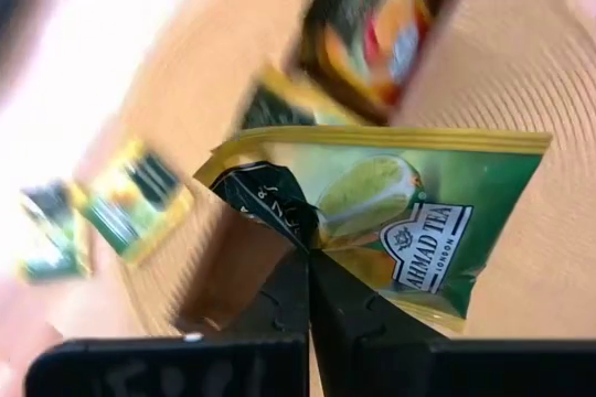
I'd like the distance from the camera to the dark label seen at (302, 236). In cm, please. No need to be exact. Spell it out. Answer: Eleven centimetres.
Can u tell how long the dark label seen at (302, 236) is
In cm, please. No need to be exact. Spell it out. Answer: Three centimetres.
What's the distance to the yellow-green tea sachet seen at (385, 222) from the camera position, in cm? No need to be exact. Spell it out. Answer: Ten centimetres.
